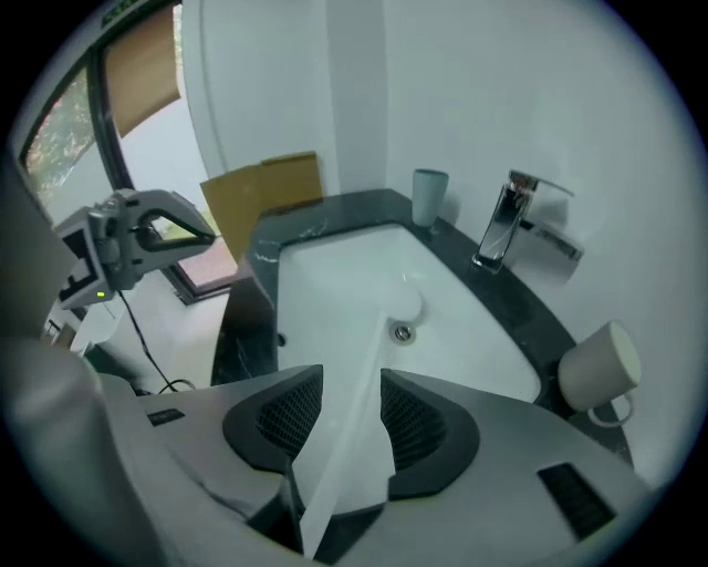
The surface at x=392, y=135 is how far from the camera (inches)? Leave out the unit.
19.8
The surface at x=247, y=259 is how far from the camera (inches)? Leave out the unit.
13.6
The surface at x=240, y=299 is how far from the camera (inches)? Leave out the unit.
10.3
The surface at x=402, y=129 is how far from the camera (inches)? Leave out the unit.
17.3
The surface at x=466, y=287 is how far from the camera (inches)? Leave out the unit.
10.1
